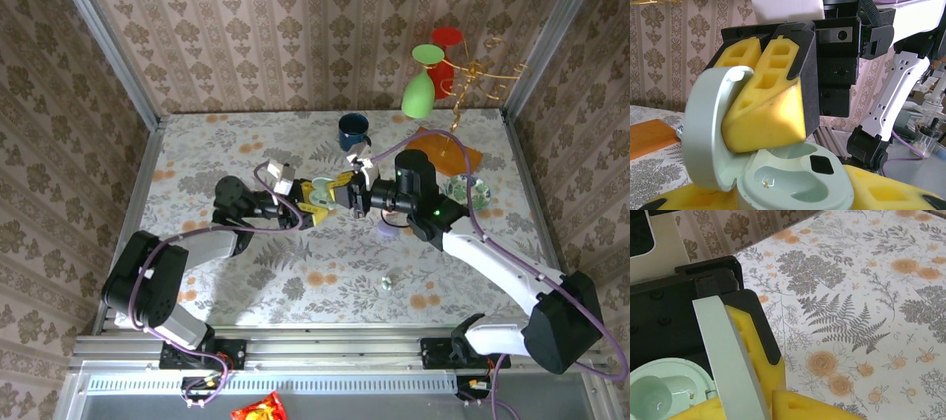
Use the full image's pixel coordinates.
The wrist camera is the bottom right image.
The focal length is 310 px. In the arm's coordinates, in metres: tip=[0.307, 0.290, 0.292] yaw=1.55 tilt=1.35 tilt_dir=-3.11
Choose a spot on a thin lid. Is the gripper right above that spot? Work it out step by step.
Thin lid: at (731, 375)
Where the gripper would land: (761, 404)
Gap right in the image ≈ 0.000 m
Gap up in the image ≈ -0.010 m, after correcting for the viewing angle (in raw pixels, the point is above the landing spot)
Image right, in the arm's axes = (cos(yaw), sin(yaw)) = (cos(1.55), sin(1.55)) = (0.021, 1.000)
Image up, in the arm's axes = (-sin(yaw), cos(yaw)) = (-1.000, 0.021)
Move = gap right × image right + gap up × image up = 0.000 × (0.021, 1.000) + (-0.010) × (-1.000, 0.021) = (0.010, 0.000) m
New position = tip + move = (0.307, 0.290) + (0.010, 0.000) = (0.317, 0.290) m
Length of the move = √(0.010² + 0.000²) = 0.010 m
Lined up (within 0.02 m)? 0.010 < 0.02, so yes
